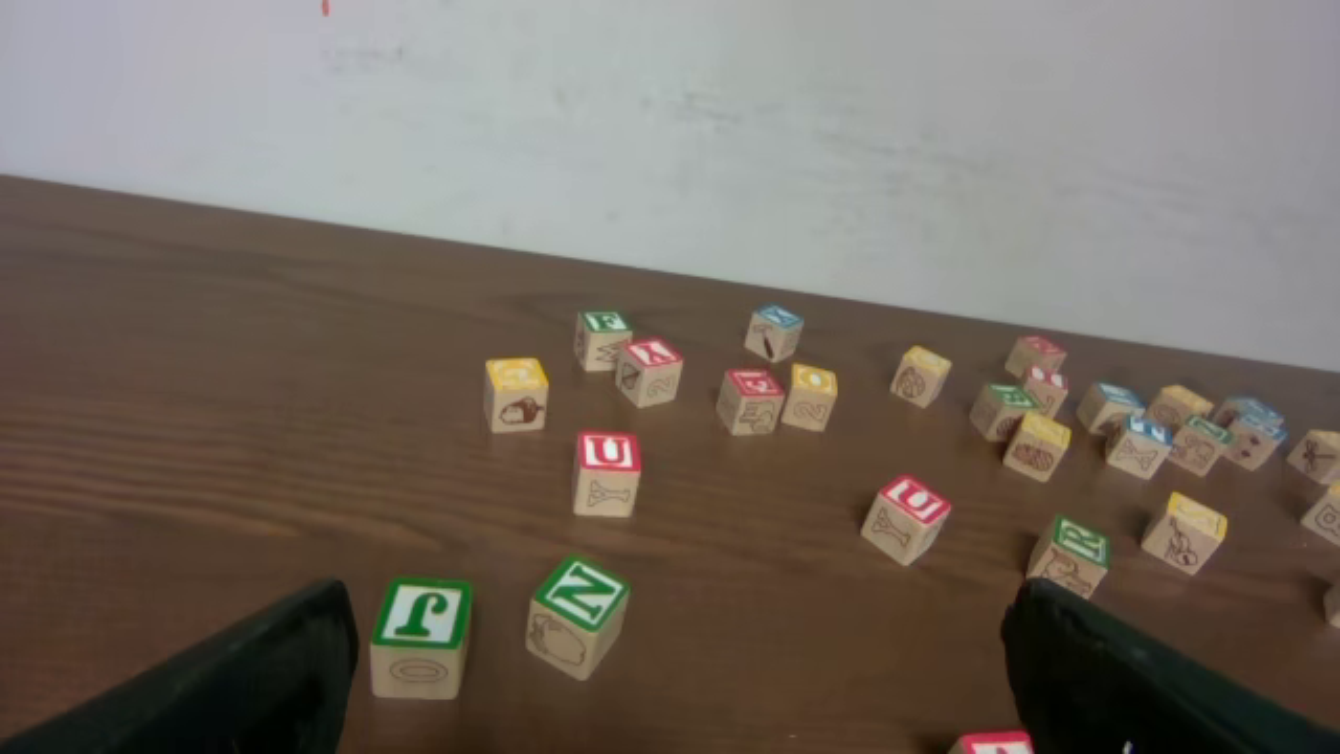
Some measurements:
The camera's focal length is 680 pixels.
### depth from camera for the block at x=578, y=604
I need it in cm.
Close to 25.9 cm.

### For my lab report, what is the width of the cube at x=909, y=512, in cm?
I'd say 3.6 cm.

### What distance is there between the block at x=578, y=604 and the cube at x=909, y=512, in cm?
Roughly 17.9 cm in a straight line.

